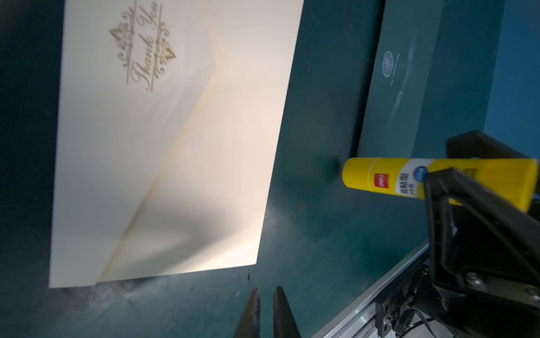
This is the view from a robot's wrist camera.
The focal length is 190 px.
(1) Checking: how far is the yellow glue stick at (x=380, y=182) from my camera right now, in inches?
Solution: Approximately 5.5 inches.
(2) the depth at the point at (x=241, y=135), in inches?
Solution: It's roughly 4.7 inches from the lens.
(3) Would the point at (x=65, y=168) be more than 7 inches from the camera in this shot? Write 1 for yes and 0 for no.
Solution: 0
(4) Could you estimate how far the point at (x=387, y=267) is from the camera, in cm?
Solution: I'd say 25.7 centimeters.
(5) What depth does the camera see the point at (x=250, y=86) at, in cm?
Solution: I'd estimate 11.7 centimeters.
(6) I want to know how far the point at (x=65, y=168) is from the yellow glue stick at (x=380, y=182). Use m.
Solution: That's roughly 0.182 meters.
